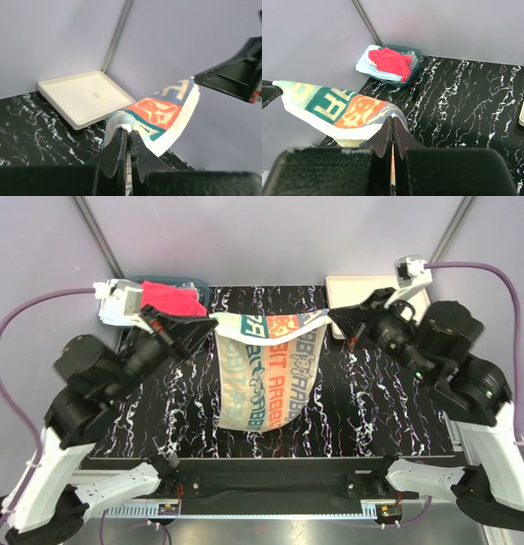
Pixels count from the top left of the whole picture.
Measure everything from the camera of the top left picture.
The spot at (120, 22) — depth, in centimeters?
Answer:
100.0 centimeters
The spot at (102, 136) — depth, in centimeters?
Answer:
82.7 centimeters
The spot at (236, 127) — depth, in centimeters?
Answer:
80.7 centimeters
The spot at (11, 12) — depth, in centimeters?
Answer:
62.0 centimeters
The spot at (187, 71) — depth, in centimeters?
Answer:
88.0 centimeters
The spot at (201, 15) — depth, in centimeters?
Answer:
79.4 centimeters
